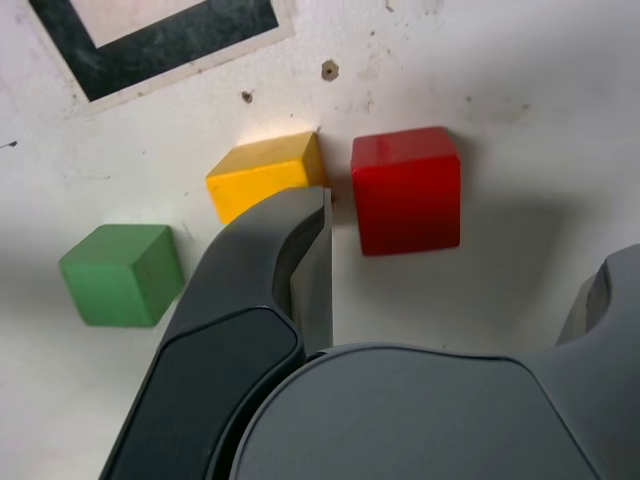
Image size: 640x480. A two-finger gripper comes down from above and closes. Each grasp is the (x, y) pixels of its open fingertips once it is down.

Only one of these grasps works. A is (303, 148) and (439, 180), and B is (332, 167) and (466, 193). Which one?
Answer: B

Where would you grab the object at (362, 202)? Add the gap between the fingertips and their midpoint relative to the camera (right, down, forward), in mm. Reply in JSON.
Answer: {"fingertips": [[333, 188], [473, 172]], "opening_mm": 63, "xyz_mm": [39, -28, 179]}

